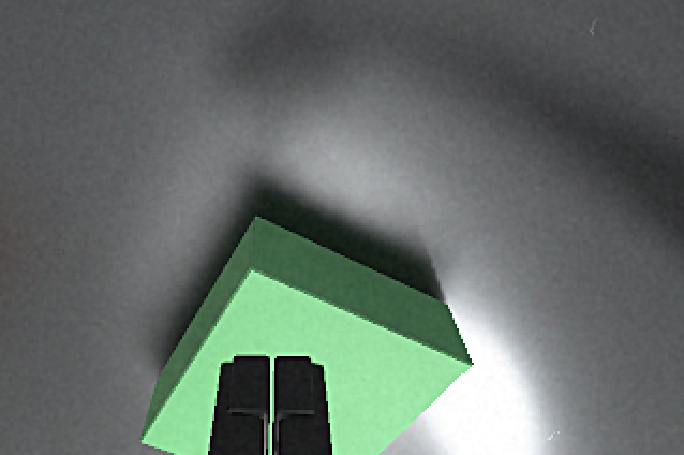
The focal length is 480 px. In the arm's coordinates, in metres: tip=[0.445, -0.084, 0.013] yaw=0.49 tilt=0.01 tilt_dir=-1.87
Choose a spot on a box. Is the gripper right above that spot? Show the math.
Box: at (326, 320)
Where the gripper would land: (277, 198)
Gap right in the picture ≈ 0.019 m
Gap up in the picture ≈ -0.032 m
Picture right, in the arm's axes = (cos(yaw), sin(yaw)) = (cos(0.49), sin(0.49)) = (0.882, 0.471)
Picture up, in the arm's axes = (-sin(yaw), cos(yaw)) = (-0.471, 0.882)
Move = gap right × picture right + gap up × picture up = 0.019 × (0.882, 0.471) + (-0.032) × (-0.471, 0.882) = (0.032, -0.019) m
Goal = tip + move = (0.445, -0.084) + (0.032, -0.019) = (0.477, -0.103) m
Length of the move = √(0.032² + (-0.019)²) = 0.037 m
Lined up (within 0.02 m)? 0.037 ≥ 0.02, so no
